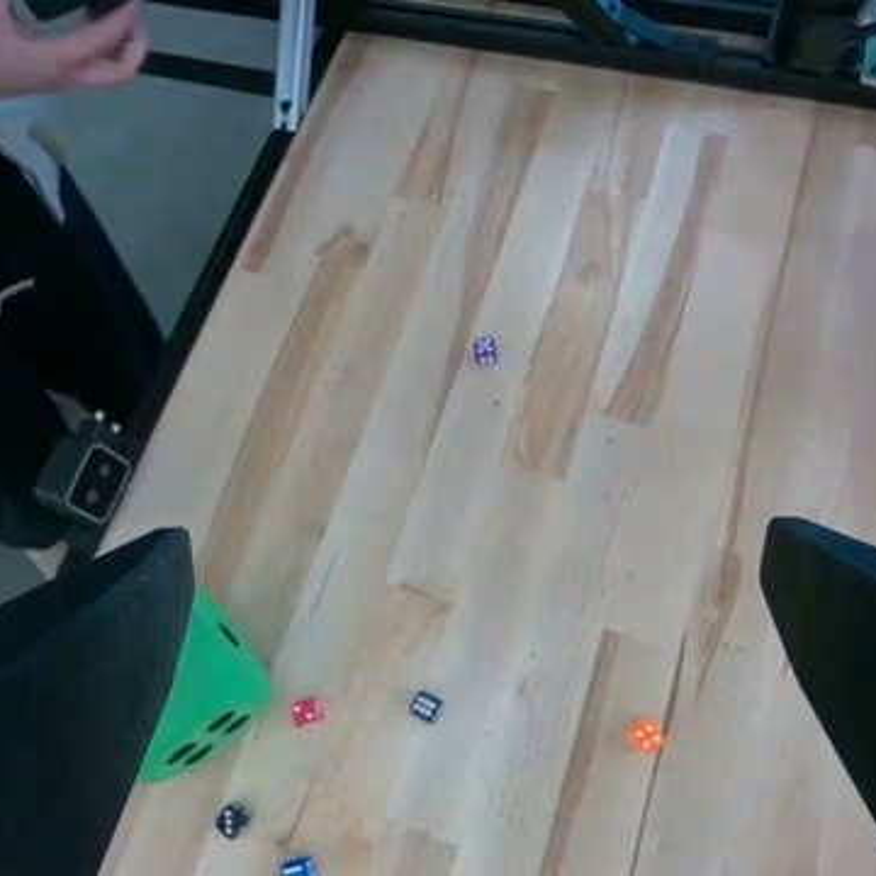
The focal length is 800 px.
Prompt: How far must I push the gripper forward so the fingertips line up with the orange die?
Response: 25.2 cm.

Prompt: how far sideways is the orange die from the tool tip
Response: Right by 11.3 cm.

